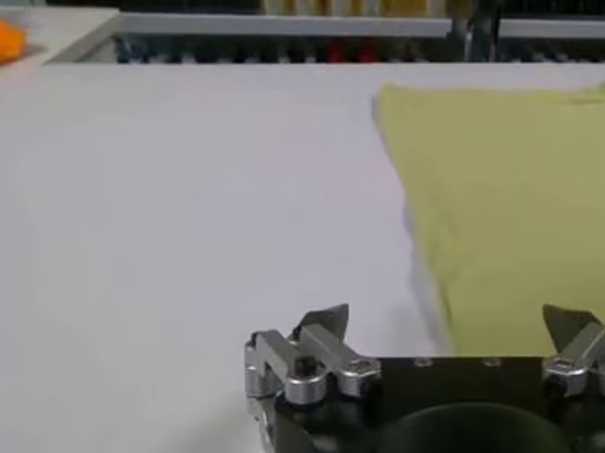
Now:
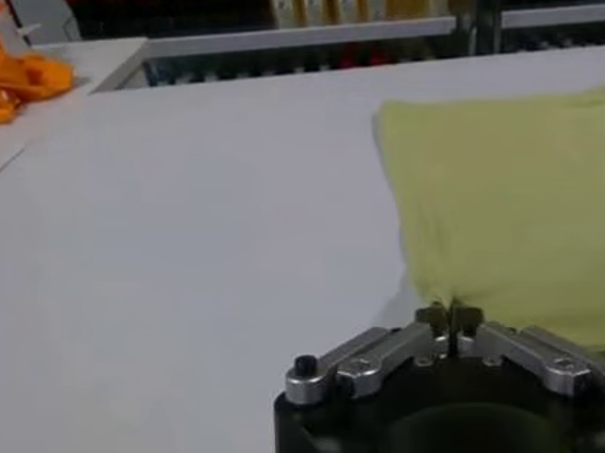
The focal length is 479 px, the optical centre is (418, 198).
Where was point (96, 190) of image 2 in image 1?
[31, 177]
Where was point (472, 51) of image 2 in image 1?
[467, 57]
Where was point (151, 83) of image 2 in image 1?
[120, 59]
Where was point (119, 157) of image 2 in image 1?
[65, 139]
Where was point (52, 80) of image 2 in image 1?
[1, 45]
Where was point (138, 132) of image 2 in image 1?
[92, 113]
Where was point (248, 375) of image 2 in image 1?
[187, 431]
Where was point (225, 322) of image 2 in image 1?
[166, 356]
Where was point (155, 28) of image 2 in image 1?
[129, 1]
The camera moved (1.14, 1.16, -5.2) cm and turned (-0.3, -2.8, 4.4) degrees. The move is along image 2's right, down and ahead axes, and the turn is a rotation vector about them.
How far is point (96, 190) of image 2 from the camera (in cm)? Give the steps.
Same point in image 1: (31, 177)
Lens distortion: small
Corrected for the turn = (31, 177) rotated by (0.3, 2.8, -4.4) degrees = (68, 203)
Parallax in x = 68 − 96 = -28 px
Pixels from centre = 68 − 418 = -350 px
Depth = (focal length × move right − pixels from centre × move ahead) / parallax = (479 × 1.14 − (-350) × (-5.2)) / (-28) = (546.06 − 1820) / (-28) = -1273.94 / (-28) = 45.5 cm
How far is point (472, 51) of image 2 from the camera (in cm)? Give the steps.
Same point in image 1: (467, 57)
Lens distortion: small
Corrected for the turn = (467, 57) rotated by (0.3, 2.8, -4.4) degrees = (480, 49)
Parallax in x = 480 − 472 = 8 px, too small to triangulate
Depth ≈ 113.4 cm
